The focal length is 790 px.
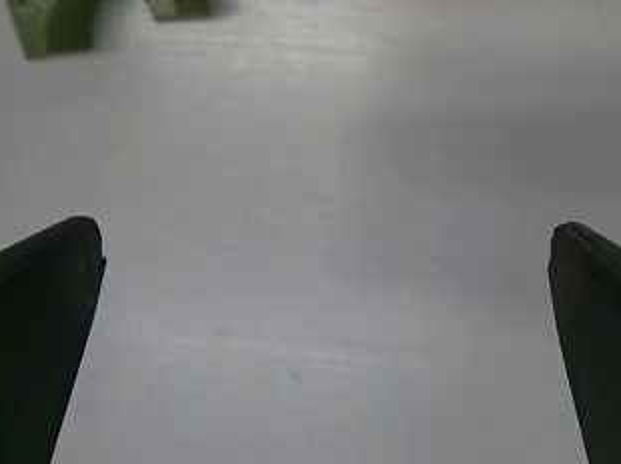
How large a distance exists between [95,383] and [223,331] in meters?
0.061

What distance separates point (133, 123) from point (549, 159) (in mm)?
152

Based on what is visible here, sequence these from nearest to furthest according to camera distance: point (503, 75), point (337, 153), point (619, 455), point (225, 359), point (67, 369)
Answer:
1. point (619, 455)
2. point (67, 369)
3. point (503, 75)
4. point (337, 153)
5. point (225, 359)

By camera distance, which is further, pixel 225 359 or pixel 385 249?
pixel 225 359

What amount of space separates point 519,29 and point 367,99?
5.7 centimetres

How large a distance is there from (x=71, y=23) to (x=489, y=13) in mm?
145

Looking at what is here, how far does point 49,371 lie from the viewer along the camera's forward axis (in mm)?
130

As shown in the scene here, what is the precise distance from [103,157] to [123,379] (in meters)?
0.091

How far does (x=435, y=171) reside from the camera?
27.4 centimetres

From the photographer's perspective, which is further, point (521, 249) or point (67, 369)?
point (521, 249)

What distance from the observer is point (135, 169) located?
30.1 centimetres

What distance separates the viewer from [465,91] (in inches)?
10.39

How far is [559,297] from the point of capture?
0.142m

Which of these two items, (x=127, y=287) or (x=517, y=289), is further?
(x=127, y=287)

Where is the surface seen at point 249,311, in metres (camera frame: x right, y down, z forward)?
(-0.023, 0.029, 0.306)

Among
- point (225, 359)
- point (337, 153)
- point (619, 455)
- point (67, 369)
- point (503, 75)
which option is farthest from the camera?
point (225, 359)

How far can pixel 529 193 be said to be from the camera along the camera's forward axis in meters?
0.268

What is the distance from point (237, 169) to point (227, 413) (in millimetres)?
98

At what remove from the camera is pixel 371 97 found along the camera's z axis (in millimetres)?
272

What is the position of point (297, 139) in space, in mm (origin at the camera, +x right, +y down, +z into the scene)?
(-5, -34, 283)

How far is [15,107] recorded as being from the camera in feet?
1.004

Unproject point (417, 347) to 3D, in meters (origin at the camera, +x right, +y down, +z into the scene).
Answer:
(0.040, 0.042, 0.294)

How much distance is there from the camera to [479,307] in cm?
28.4
